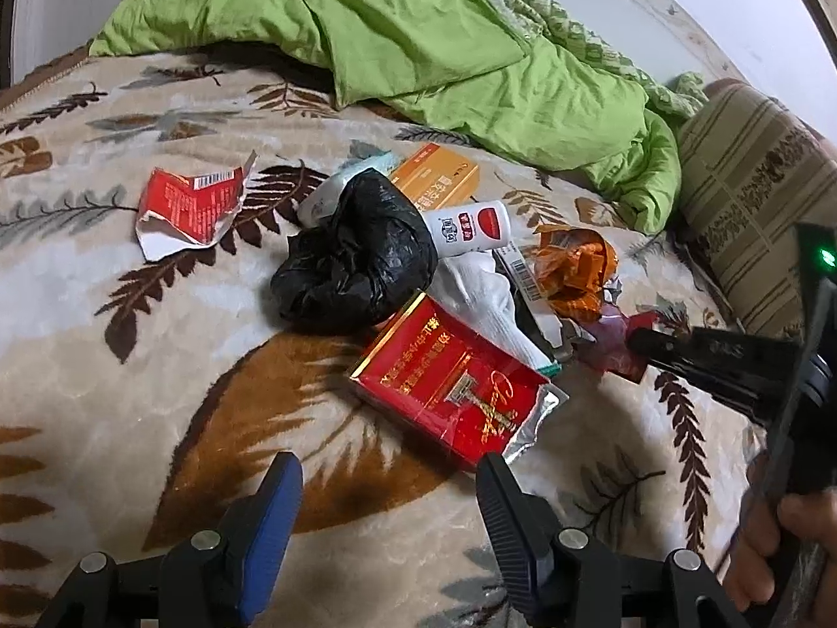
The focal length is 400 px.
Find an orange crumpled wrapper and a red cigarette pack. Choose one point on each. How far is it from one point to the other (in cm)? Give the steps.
Orange crumpled wrapper: pixel (575, 268), depth ~ 21.1 cm
Red cigarette pack: pixel (447, 389), depth ~ 17.2 cm
Difference in the image plane ~ 10.5 cm
Depth difference = 21.1 - 17.2 = 3.9 cm
Total distance = sqrt(difference in the image plane**2 + depth difference**2) = sqrt(10.5**2 + 3.9**2) = 11.2 cm
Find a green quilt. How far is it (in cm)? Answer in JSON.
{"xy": [425, 33], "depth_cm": 41.4}
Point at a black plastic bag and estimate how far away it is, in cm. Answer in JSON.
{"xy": [356, 255], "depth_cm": 18.0}
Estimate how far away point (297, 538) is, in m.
0.135
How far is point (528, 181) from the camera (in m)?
0.513
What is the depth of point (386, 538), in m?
0.147
